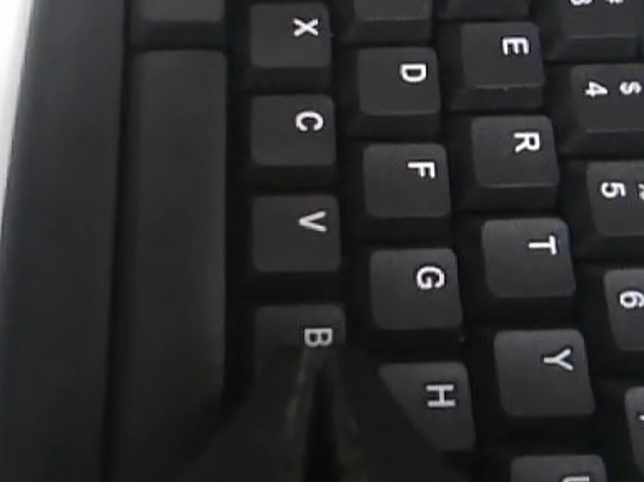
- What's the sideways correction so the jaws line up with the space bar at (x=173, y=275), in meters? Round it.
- Best guess: 0.02 m to the left.
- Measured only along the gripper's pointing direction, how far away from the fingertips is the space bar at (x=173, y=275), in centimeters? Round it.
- The space bar at (x=173, y=275) is 2 cm ahead.
